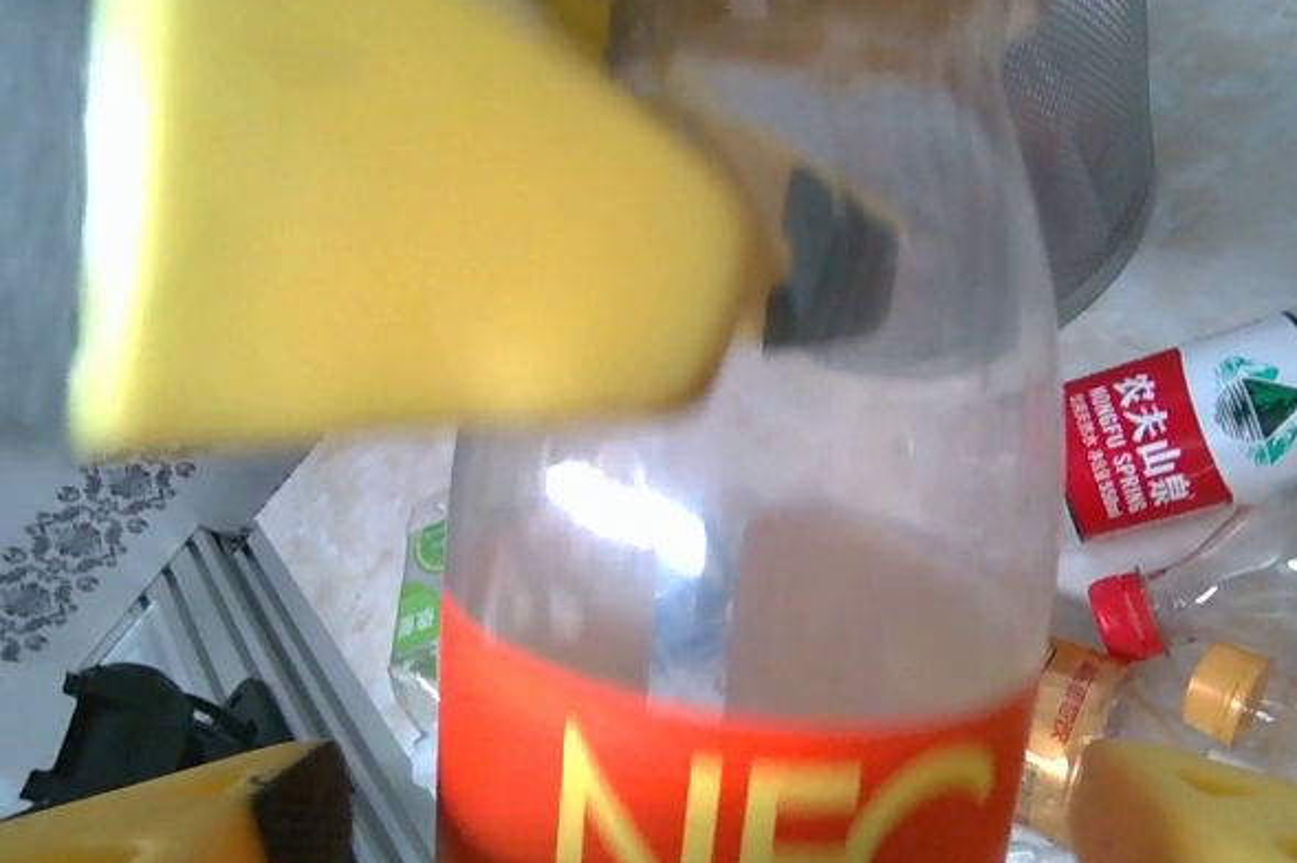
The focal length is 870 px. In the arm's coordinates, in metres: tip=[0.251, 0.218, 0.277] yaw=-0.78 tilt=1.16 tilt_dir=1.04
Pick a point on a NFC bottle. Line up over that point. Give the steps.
NFC bottle: pixel (749, 582)
Where the gripper would land: (711, 785)
Gap right in the image ≈ 0.020 m
Gap up in the image ≈ 0.006 m
Image right, in the arm's axes = (cos(yaw), sin(yaw)) = (cos(-0.78), sin(-0.78)) = (0.711, -0.703)
Image up, in the arm's axes = (-sin(yaw), cos(yaw)) = (0.703, 0.711)
Move = gap right × image right + gap up × image up = 0.020 × (0.711, -0.703) + 0.006 × (0.703, 0.711) = (0.018, -0.010) m
Goal = tip + move = (0.251, 0.218) + (0.018, -0.010) = (0.269, 0.208) m
Distance to move = √(0.018² + (-0.010)²) = 0.021 m
Lined up to begin with (within 0.02 m)? 0.021 ≥ 0.02, so no
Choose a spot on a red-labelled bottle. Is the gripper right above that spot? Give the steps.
Red-labelled bottle: pixel (1179, 428)
Where the gripper would land: (711, 785)
Gap right in the image ≈ 0.076 m
Gap up in the image ≈ 0.161 m
Image right, in the arm's axes = (cos(yaw), sin(yaw)) = (cos(-0.78), sin(-0.78)) = (0.711, -0.703)
Image up, in the arm's axes = (-sin(yaw), cos(yaw)) = (0.703, 0.711)
Move = gap right × image right + gap up × image up = 0.076 × (0.711, -0.703) + 0.161 × (0.703, 0.711) = (0.167, 0.061) m
Goal = tip + move = (0.251, 0.218) + (0.167, 0.061) = (0.418, 0.279) m
Distance to move = √(0.167² + 0.061²) = 0.178 m
Lined up (within 0.02 m)? 0.178 ≥ 0.02, so no
